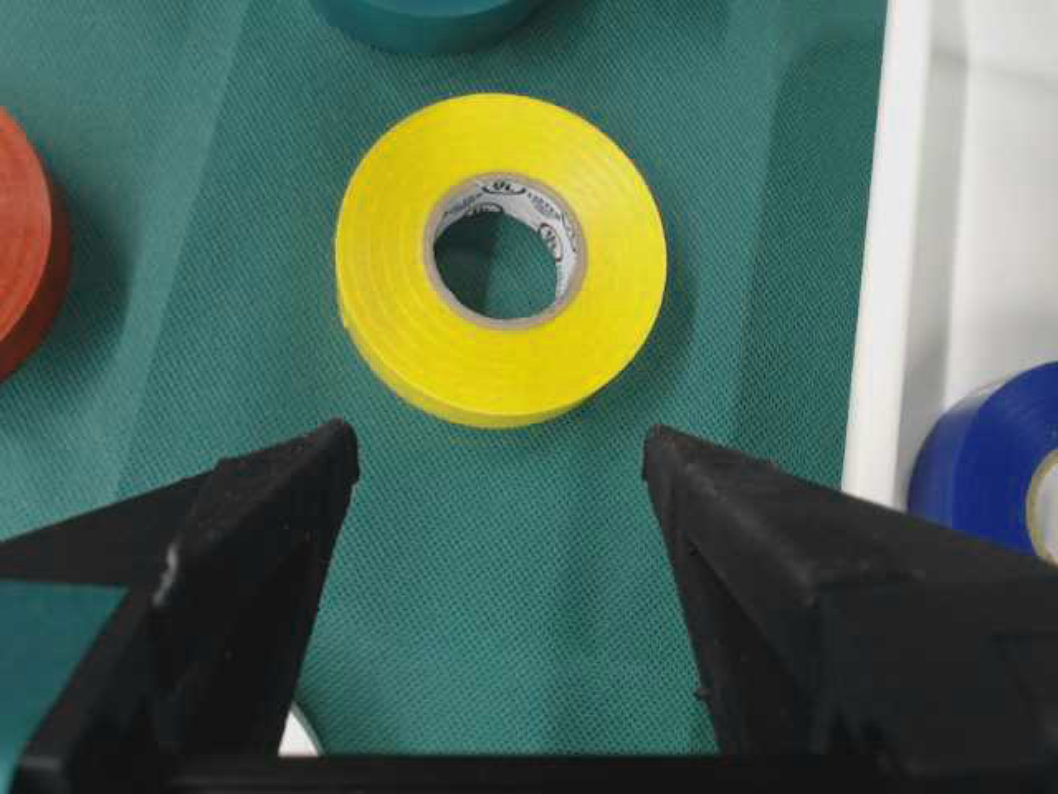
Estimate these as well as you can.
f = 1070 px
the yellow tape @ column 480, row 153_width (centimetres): 7.3
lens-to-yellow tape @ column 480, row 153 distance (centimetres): 23.8
